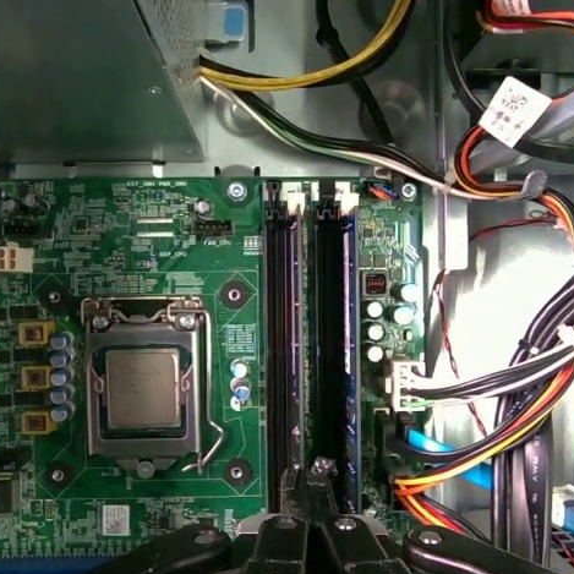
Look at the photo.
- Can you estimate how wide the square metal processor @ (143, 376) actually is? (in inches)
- roughly 1.2 in
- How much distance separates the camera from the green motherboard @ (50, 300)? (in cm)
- roughly 20.2 cm
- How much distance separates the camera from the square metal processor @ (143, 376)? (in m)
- roughly 0.198 m
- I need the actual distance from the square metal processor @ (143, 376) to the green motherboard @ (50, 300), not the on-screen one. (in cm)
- roughly 5.1 cm
